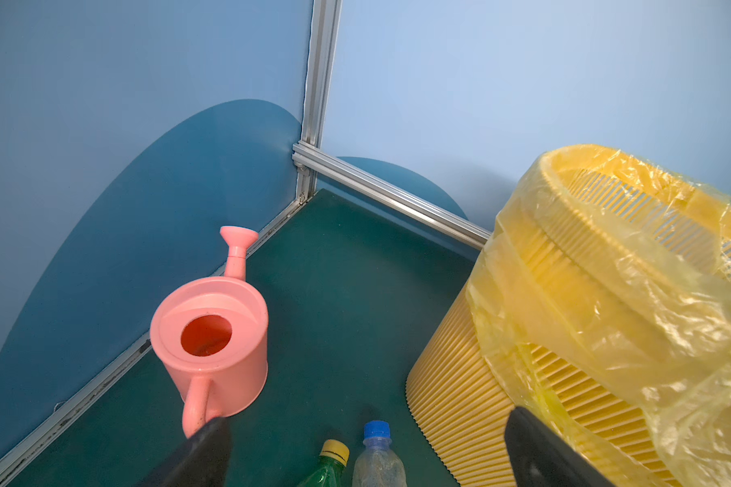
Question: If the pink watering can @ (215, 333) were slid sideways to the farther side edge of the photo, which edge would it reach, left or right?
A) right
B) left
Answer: A

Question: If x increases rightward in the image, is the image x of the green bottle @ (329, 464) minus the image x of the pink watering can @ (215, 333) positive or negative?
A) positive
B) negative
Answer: A

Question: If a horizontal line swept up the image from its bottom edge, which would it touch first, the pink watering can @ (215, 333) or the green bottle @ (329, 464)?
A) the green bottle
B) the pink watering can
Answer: A

